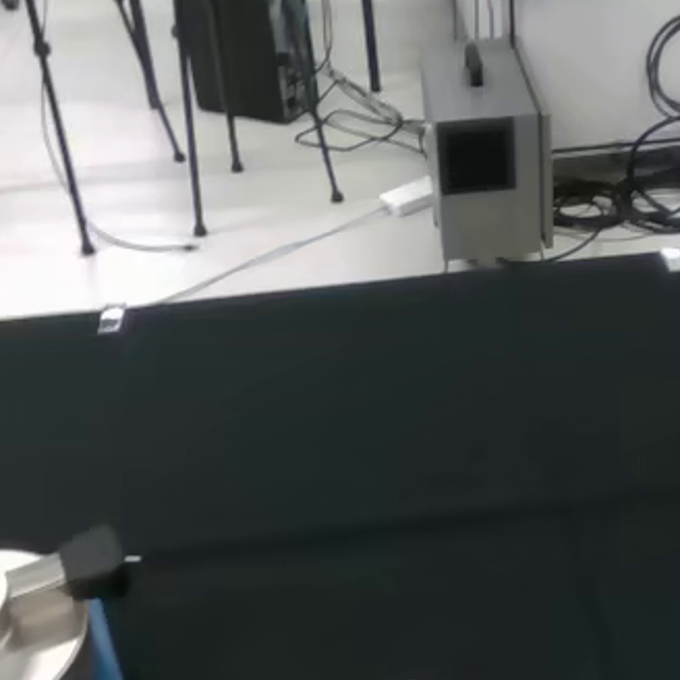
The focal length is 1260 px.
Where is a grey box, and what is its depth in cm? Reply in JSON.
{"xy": [490, 133], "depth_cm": 235.6}
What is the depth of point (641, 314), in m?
1.070
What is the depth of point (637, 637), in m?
0.753
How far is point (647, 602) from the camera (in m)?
0.778
